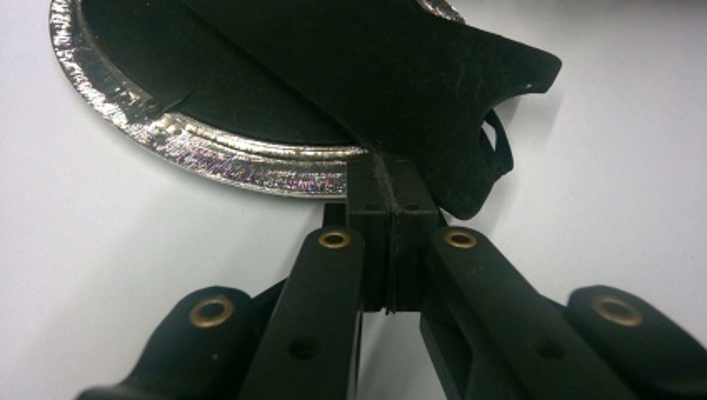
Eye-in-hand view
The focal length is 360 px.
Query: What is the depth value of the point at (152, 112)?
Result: 10.6 centimetres
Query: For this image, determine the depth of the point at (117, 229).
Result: 10.7 centimetres
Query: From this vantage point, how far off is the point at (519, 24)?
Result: 15.6 centimetres
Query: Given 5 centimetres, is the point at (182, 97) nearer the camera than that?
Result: Nope
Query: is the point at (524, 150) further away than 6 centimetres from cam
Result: Yep
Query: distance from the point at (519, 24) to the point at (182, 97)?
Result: 14.0 centimetres
